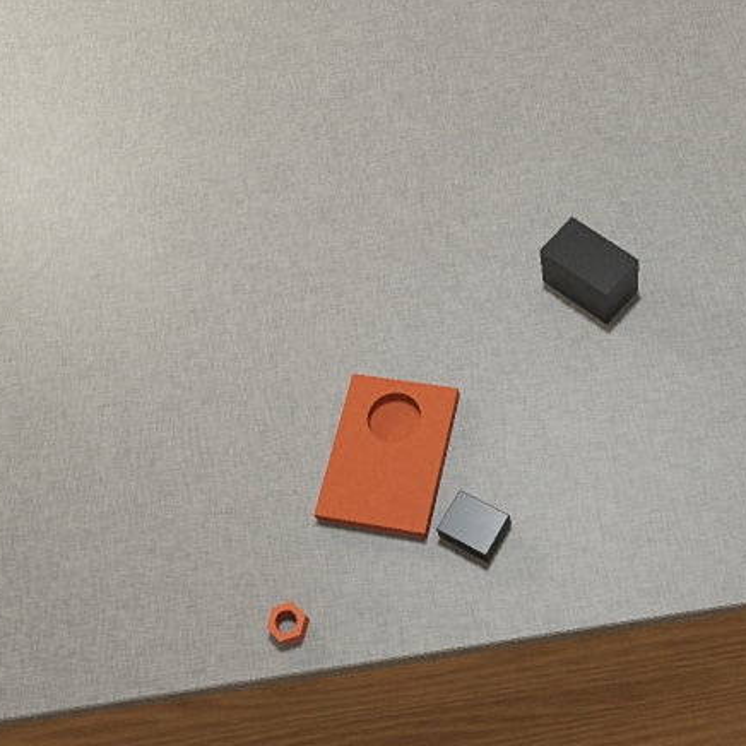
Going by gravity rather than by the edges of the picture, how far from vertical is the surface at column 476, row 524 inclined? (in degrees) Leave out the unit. 90
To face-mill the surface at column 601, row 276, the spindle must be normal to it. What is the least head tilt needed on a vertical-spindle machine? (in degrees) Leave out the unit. 0
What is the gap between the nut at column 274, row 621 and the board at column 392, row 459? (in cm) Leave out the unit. 8.3
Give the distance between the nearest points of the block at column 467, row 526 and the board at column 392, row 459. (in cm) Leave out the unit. 1.1
